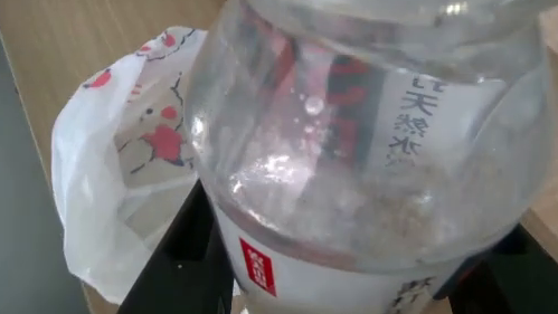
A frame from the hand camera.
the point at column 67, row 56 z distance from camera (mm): 463
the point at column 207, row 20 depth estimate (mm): 513
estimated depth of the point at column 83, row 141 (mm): 289
